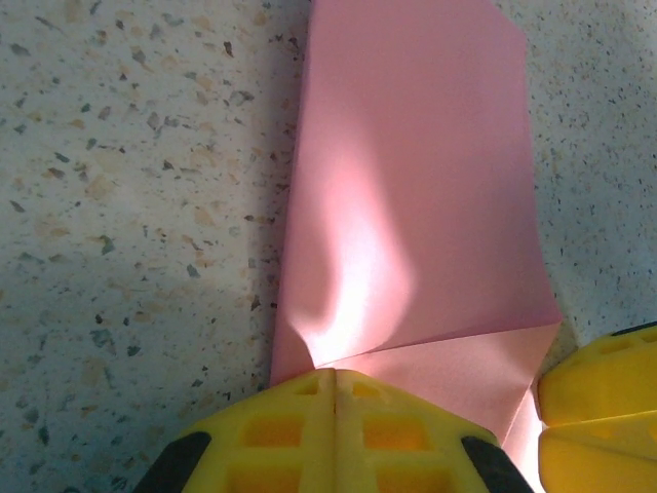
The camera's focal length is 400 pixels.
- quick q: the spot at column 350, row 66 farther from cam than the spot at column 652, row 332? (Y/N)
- N.
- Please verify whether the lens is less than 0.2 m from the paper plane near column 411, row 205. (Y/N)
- Y.
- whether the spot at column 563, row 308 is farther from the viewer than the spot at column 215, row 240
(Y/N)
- Y.
